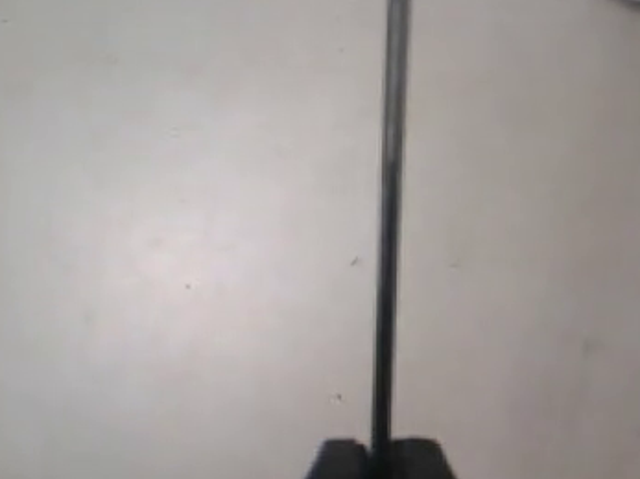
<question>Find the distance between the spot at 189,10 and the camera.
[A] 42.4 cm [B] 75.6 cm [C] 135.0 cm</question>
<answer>[A]</answer>
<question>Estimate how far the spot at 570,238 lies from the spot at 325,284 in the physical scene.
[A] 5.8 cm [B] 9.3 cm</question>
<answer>[B]</answer>
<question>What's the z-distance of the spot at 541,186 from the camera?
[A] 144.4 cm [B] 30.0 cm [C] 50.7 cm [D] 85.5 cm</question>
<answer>[B]</answer>
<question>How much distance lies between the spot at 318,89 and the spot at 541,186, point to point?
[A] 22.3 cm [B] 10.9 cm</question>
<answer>[B]</answer>
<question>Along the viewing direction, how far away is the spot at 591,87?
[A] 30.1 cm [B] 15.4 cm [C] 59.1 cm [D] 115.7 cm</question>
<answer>[A]</answer>
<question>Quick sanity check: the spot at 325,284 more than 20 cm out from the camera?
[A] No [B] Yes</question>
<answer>[B]</answer>
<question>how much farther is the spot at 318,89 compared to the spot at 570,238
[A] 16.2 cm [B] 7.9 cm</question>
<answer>[B]</answer>
